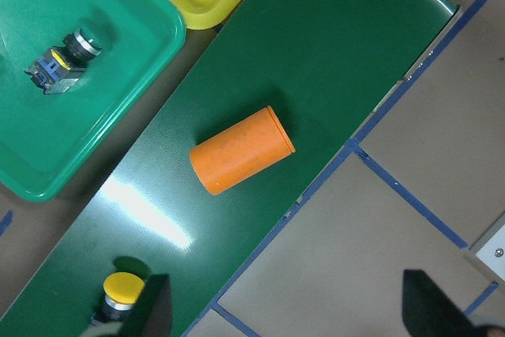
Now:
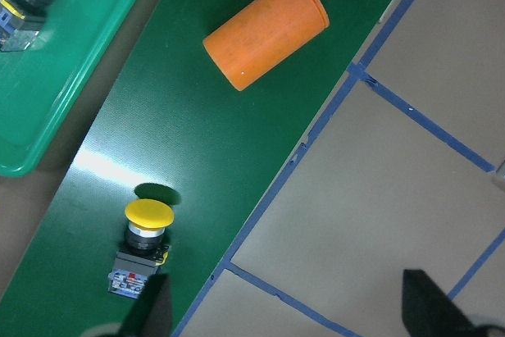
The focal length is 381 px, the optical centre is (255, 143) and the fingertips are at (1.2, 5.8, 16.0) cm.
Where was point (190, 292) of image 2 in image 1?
[178, 329]
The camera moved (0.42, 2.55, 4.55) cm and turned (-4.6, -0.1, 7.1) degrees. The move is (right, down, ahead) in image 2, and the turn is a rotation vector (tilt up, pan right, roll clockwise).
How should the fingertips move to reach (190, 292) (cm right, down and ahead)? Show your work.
Same point in image 1: (178, 329)
Lens distortion: small
Corrected for the turn = (178, 329) rotated by (4.6, 0.1, -7.1) degrees = (202, 300)
Disparity in x = 202 - 190 = 12 px
Pixels from centre = 202 - 255 = -53 px
Depth = (focal length * move right - pixels from centre * move ahead) / disparity = (381 * 0.42 - (-53) * 4.55) / 12 = (160.02 - (-241.15)) / 12 = 401.17 / 12 = 33.4 cm
Right of the camera = (x - centre x) * depth / focal length = (190 - 255) * 33.4 / 381 = -5.7 cm
Down from the camera = (y - centre y) * depth / focal length = (292 - 143) * 33.4 / 381 = 13.1 cm
From the fingertips = (right, down, depth) - fingertips = (-5.7, 13.1, 33.4) - (1.2, 5.8, 16.0) = (-6.9, 7.3, 17.4) cm
Would closing now pinch that exact spot? no
